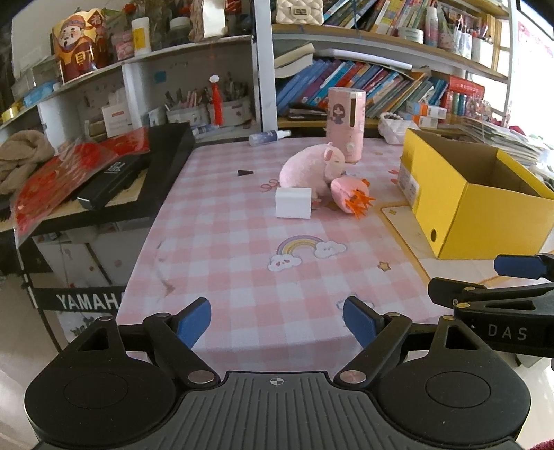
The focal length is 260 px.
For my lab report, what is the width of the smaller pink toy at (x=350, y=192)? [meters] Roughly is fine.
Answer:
0.06
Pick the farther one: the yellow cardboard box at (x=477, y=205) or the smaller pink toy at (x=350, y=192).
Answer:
smaller pink toy
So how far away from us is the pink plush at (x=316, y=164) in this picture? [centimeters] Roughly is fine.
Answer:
37
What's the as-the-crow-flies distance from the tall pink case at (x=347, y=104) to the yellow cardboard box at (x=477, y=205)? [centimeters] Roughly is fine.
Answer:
33
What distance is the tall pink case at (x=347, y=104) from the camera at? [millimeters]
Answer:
459
